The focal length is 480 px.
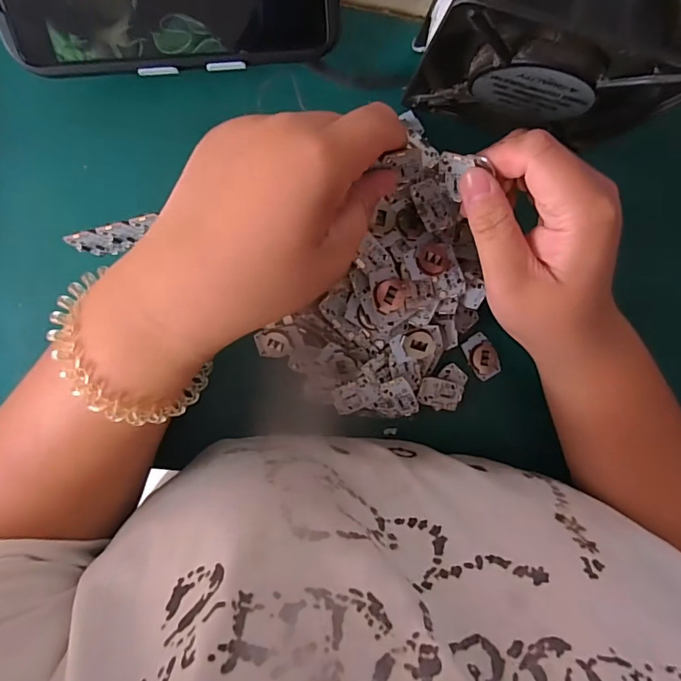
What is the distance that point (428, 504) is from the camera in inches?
9.77

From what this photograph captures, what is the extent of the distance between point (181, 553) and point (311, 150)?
6.42 inches

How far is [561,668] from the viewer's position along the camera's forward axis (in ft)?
0.593

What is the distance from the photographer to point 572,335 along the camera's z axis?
230 mm

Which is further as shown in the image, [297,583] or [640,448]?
[640,448]

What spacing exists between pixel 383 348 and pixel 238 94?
17.6 cm

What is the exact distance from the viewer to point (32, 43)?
24.9cm

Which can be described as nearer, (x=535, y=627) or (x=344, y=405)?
(x=535, y=627)

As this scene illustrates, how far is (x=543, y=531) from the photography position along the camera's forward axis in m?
0.228

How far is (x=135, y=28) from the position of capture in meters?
0.247

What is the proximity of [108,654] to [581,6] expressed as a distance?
0.960ft

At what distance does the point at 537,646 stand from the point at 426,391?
0.144 metres

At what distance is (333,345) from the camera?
0.292 metres

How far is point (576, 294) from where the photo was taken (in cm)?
21.4

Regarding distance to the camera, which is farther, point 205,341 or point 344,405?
point 344,405

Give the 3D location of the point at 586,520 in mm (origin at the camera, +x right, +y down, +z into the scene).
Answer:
(120, 87, 238)

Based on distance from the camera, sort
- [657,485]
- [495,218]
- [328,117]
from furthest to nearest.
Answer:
[657,485] > [495,218] > [328,117]

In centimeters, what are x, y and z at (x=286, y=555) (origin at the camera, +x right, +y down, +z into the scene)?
(-2.1, 8.3, 19.4)

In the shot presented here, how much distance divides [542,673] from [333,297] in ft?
0.641

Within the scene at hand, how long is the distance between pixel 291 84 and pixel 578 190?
18.4cm

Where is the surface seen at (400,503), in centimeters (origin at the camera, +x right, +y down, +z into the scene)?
(3.1, 8.1, 24.9)

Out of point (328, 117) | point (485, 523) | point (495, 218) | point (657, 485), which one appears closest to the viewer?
point (328, 117)

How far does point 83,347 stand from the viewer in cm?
19.3
